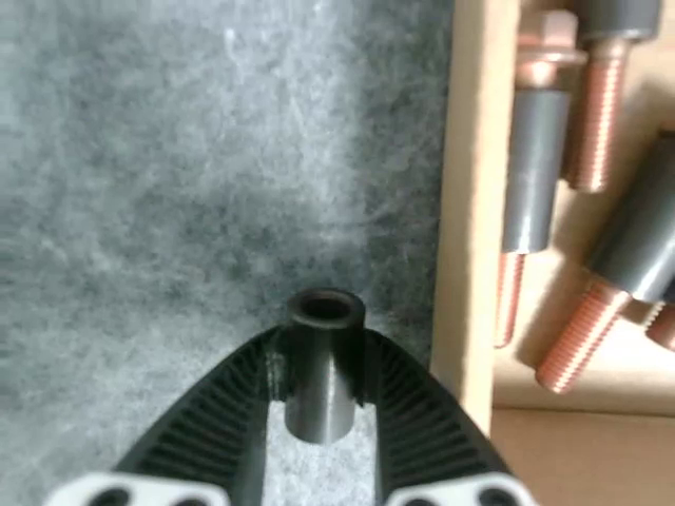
longest dimension the black sleeve roughly 3.8 centimeters
Check whether the width of the black sleeve is under 0.8 centimeters. Return a boolean. false
Give me the range from the camera to the black sleeve. roughly 10.8 centimeters
